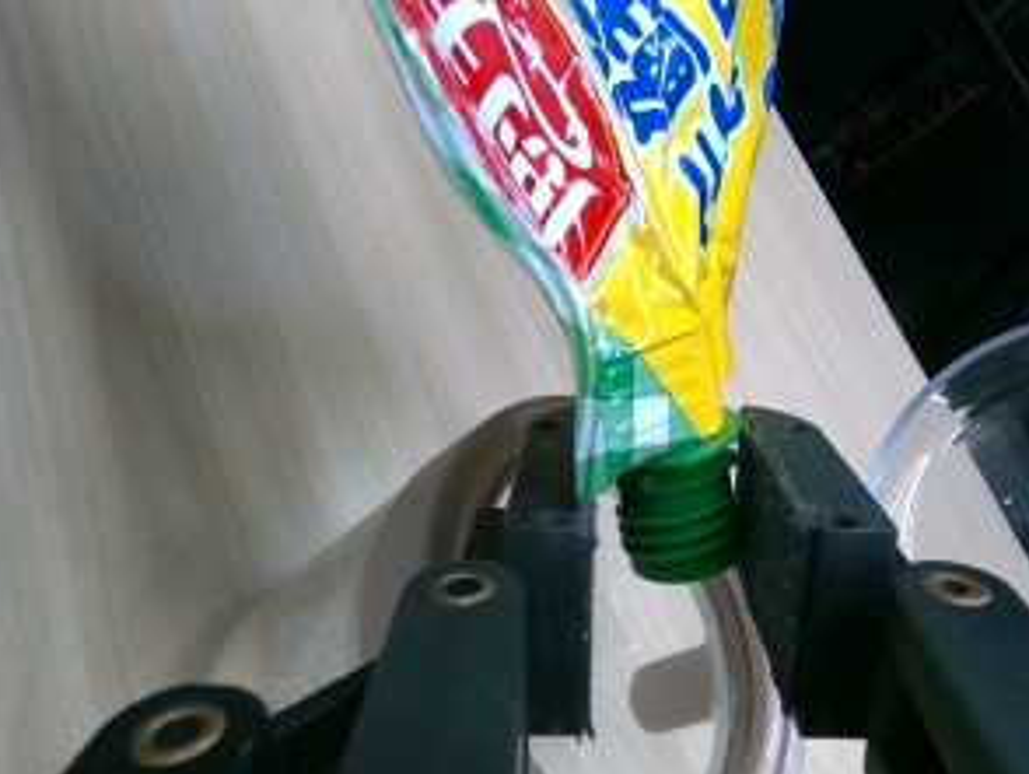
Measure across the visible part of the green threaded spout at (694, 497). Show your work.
True span ≈ 1.5 cm
Endpoints: (621, 497), (736, 497)
Span in pixels = 736 - 621 = 115 px
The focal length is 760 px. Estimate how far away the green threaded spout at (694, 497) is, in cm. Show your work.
Depth = focal length · true span / span in pixels = 760 · 1.5 / 115 = 9.9 cm
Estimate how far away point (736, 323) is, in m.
0.400
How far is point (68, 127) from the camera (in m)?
0.196
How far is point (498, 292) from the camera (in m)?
0.282
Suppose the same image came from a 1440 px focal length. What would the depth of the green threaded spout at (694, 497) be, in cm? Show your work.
Depth = focal length · true span / span in pixels = 1440 · 1.5 / 115 = 18.8 cm
